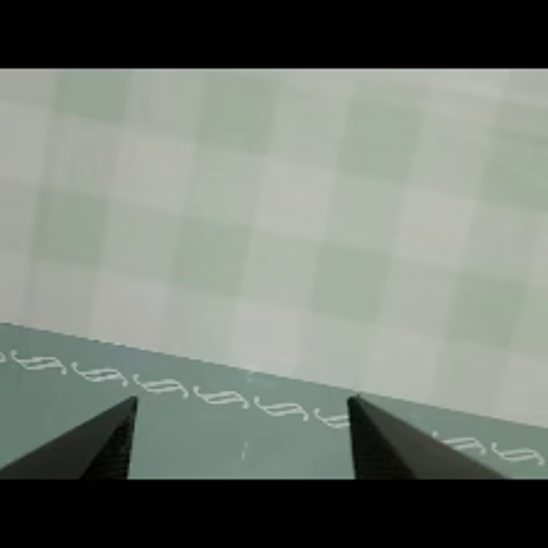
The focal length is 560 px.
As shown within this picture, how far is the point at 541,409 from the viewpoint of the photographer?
1.081 ft

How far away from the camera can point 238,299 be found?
0.320 m

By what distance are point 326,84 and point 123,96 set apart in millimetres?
112

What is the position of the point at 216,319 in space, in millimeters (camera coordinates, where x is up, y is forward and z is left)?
(-8, 320, 12)

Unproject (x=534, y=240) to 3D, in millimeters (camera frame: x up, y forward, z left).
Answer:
(36, 319, -168)

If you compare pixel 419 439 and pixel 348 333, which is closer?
pixel 419 439

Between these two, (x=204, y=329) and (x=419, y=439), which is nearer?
(x=419, y=439)

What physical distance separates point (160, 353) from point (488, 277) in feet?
0.631

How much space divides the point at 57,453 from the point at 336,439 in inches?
8.52

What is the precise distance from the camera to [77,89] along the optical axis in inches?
12.01

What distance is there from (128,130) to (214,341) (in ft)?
0.414

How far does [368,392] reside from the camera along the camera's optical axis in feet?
1.072

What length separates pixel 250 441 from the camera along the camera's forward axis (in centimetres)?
32.8

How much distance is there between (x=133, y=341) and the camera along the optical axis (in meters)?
0.320

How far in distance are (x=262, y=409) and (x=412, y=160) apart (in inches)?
6.49

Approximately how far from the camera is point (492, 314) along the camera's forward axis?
1.060 feet

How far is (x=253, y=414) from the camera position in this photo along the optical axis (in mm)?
326

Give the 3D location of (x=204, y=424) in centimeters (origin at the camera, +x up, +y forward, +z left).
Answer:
(-7.0, 32.6, 2.0)

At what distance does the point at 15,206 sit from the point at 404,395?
0.807ft

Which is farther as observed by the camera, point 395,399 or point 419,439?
point 395,399

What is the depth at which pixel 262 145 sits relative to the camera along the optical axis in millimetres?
311
